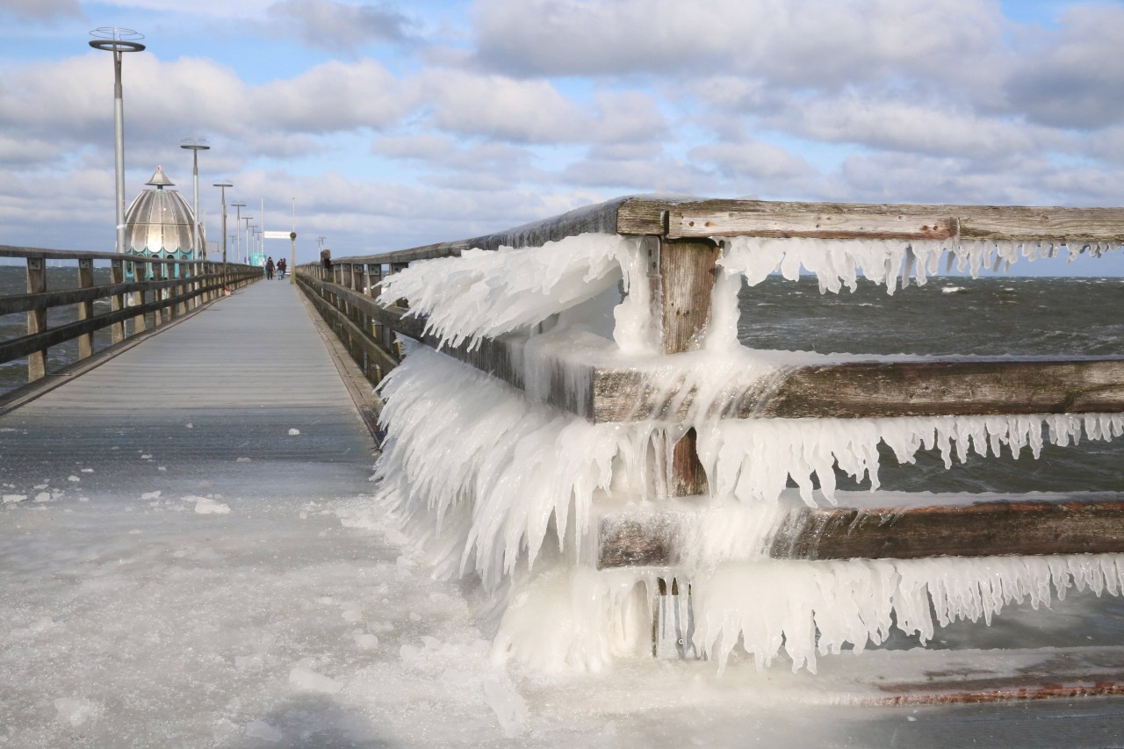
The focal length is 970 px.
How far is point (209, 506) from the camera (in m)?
4.18
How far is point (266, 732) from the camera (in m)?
2.05
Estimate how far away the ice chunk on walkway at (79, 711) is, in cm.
214.6
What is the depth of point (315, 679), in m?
2.30
